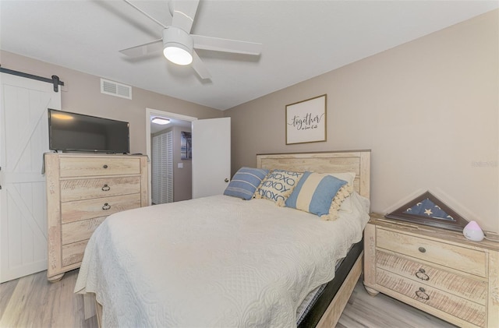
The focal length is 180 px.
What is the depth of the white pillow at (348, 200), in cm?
177.2
